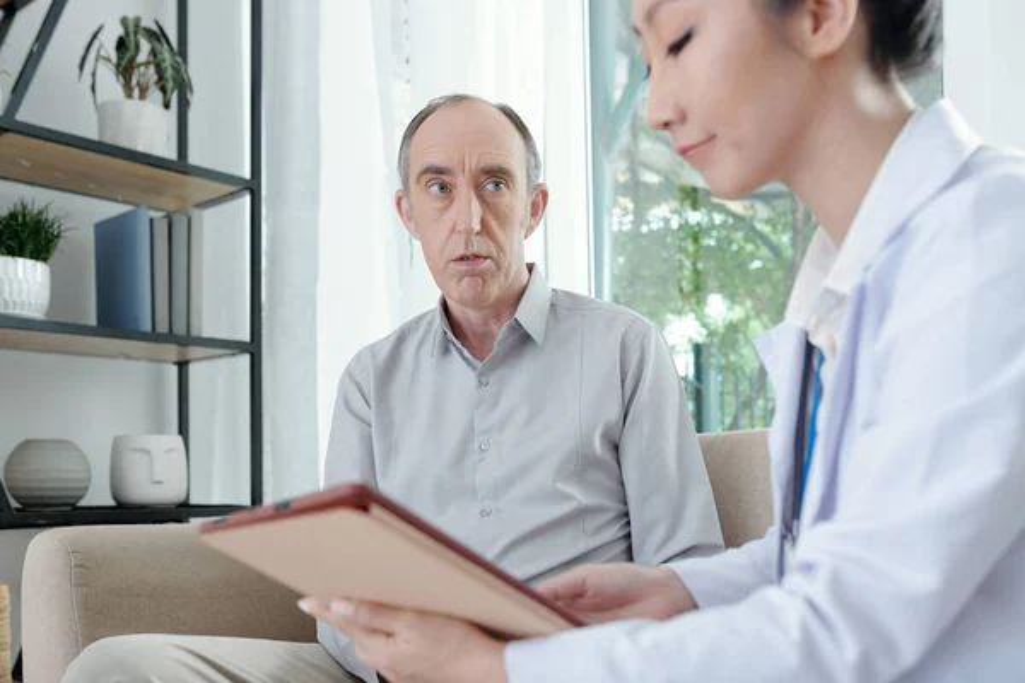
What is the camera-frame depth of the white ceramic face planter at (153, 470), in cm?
257.8
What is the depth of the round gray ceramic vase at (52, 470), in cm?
245.7
